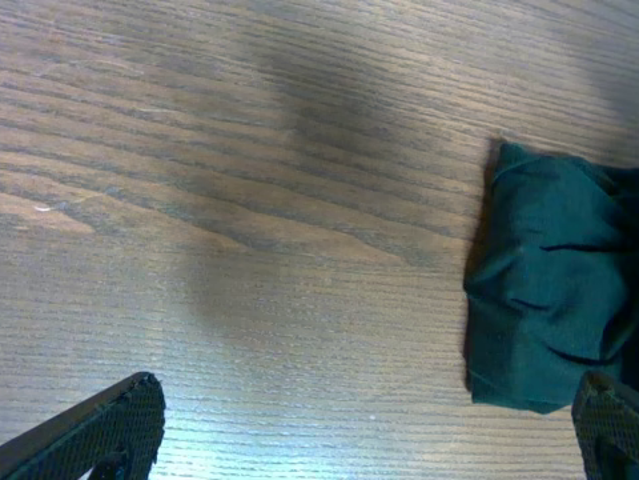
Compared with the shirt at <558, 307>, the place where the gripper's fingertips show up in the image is lower.
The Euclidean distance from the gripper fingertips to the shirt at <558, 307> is 18 centimetres.
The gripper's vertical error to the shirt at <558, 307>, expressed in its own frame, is 7 centimetres down.
